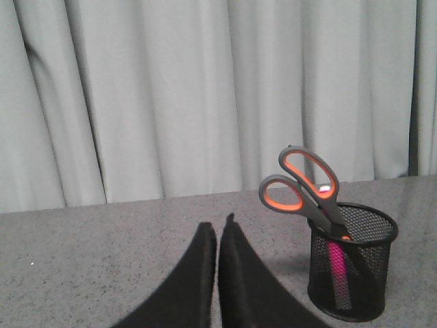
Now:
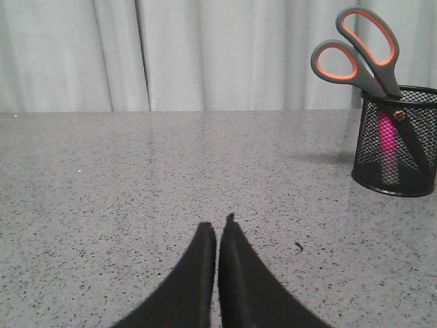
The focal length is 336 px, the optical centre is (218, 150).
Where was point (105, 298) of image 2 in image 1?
out of view
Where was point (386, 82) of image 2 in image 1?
[330, 212]
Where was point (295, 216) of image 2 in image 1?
out of view
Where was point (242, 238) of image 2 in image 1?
on the gripper
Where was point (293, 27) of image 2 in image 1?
[245, 113]
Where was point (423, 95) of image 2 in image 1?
[366, 213]
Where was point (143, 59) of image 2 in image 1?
[97, 153]
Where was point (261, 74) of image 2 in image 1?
[217, 160]
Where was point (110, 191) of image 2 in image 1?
out of view
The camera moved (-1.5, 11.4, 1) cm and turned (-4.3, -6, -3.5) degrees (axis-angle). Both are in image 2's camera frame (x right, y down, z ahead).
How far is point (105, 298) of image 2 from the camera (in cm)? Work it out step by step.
Same point in image 1: out of view, so can't triangulate
Depth by eye: about 21.7 cm
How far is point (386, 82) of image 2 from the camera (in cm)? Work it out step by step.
Same point in image 1: (330, 212)
Lens distortion: small
Corrected for the turn = (330, 212) rotated by (4.3, 6, 3.5) degrees = (366, 196)
Parallax in y = 196 - 82 = 114 px
Pixels from centre = 196 - 150 = 46 px
Depth = (focal length * move down - pixels from centre * move ahead) / parallax = (336 * 11.4 - 46 * 1) / 114 = (3830.4 - 46) / 114 = 3784.4 / 114 = 33.2 cm
